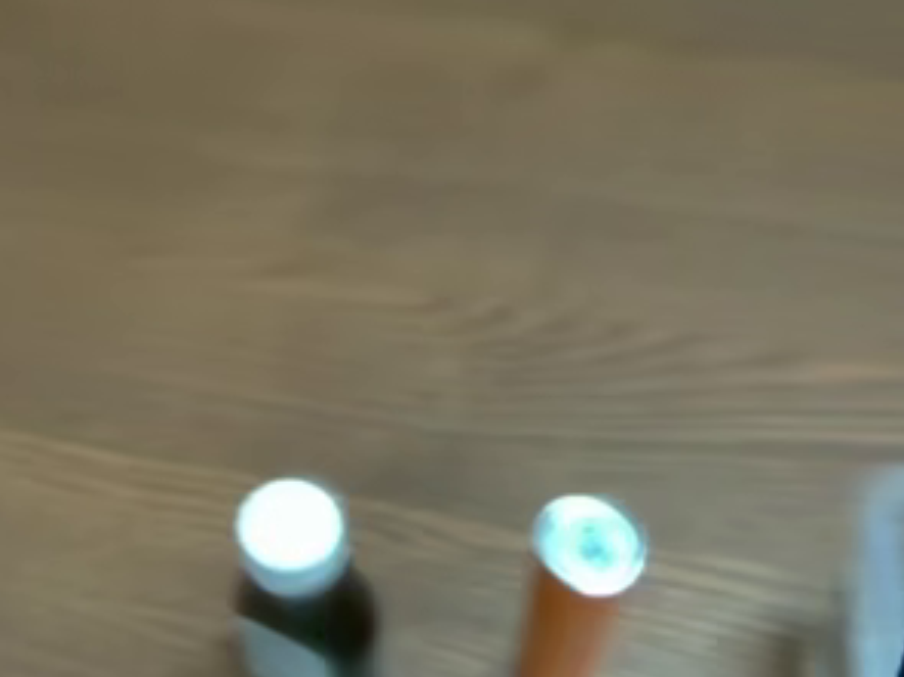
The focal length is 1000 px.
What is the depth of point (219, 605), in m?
0.394
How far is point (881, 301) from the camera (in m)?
0.507
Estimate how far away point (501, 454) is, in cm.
44.3
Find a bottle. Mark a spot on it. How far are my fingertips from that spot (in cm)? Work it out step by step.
Where the fingertips would meet: at (418, 616), depth ≈ 9.5 cm
Bottle: at (304, 601), depth ≈ 30.4 cm
Ahead = object depth - fingertip depth = 30.4 - 9.5 = 20.9 cm
Right of the fingertips ≈ -3.7 cm
Down from the fingertips ≈ 7.0 cm
Straight-line distance = √(ahead² + right² + down²) = √(20.9² + (-3.7)² + 7.0²) = 22.3 cm
